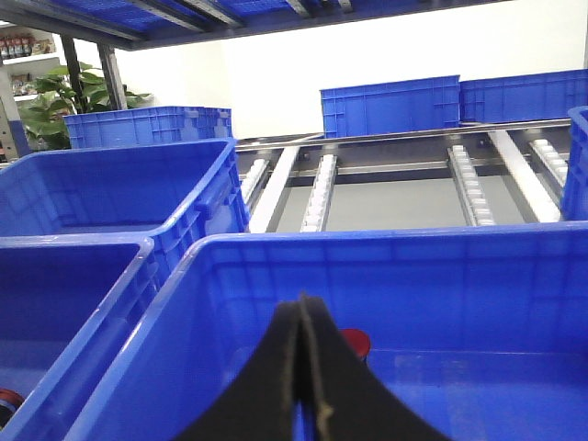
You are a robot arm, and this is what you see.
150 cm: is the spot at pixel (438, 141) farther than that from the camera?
No.
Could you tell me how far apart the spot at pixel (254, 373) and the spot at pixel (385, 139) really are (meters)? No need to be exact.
Roughly 1.02 m.
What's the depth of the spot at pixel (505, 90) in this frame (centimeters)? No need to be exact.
Roughly 154 cm.
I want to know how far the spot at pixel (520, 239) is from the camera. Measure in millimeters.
Roughly 421 mm.
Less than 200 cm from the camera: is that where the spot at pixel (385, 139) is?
Yes.
